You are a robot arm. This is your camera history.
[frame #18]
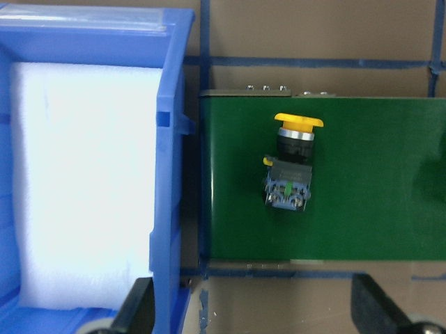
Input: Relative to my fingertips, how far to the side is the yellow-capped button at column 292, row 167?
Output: 4.4 centimeters right
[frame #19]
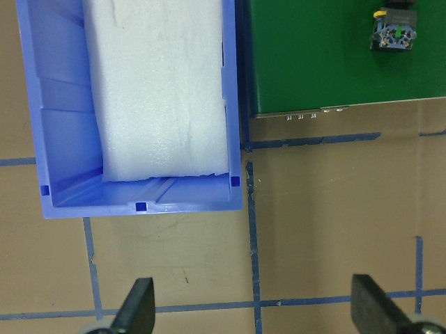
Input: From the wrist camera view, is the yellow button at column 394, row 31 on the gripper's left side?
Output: No
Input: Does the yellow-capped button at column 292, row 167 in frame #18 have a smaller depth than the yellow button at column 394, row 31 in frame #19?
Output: Yes
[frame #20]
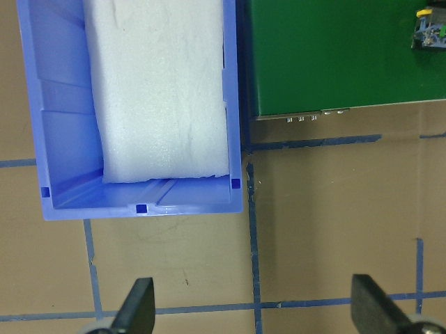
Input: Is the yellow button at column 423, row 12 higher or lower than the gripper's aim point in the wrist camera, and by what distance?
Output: 20.5 centimeters up
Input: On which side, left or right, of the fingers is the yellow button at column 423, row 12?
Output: Right
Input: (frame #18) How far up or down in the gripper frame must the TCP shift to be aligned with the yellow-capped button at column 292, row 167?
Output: 4.4 centimeters up
